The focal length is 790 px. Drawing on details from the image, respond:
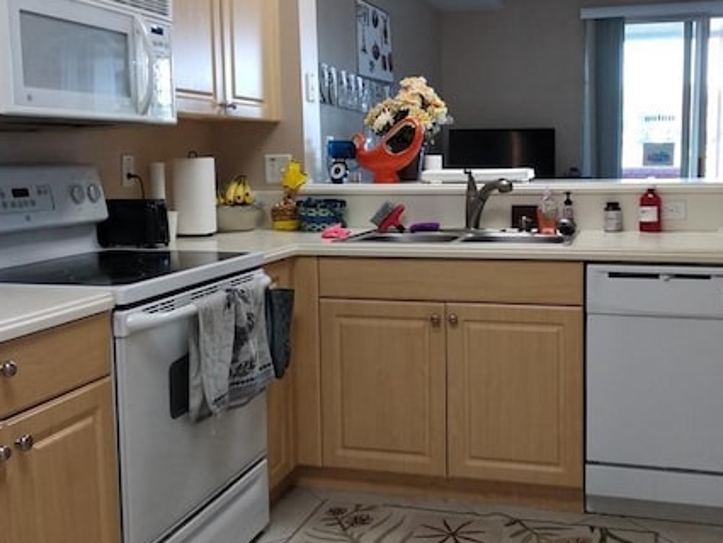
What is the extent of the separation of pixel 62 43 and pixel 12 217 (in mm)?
493

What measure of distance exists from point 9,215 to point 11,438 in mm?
837

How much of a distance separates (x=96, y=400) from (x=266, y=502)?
899 mm

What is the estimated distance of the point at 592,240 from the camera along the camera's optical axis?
2441mm

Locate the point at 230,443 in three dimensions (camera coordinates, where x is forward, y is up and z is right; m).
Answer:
(2.17, -0.46, -0.35)

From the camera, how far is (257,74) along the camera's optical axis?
9.58 ft

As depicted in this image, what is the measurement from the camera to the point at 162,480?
6.12 ft

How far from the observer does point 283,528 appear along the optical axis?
2.44 m

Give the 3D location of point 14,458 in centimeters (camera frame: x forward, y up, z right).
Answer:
(145, -33, -60)

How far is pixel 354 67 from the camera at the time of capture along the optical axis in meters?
4.80

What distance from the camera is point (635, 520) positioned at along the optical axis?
94.1 inches

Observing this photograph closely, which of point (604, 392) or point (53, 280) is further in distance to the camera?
point (604, 392)

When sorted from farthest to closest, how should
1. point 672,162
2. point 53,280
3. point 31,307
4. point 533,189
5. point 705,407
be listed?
point 672,162, point 533,189, point 705,407, point 53,280, point 31,307

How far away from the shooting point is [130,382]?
1.74m

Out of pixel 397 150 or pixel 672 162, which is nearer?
pixel 397 150

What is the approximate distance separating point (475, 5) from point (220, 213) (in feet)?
14.7

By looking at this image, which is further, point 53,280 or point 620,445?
point 620,445

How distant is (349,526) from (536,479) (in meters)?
0.59

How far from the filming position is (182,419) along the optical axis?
194cm

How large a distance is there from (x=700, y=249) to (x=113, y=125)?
1703 millimetres

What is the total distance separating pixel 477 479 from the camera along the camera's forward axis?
2.50 metres

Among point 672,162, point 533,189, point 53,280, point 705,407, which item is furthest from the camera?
point 672,162

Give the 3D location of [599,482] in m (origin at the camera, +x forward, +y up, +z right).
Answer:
(2.37, -0.63, 0.72)
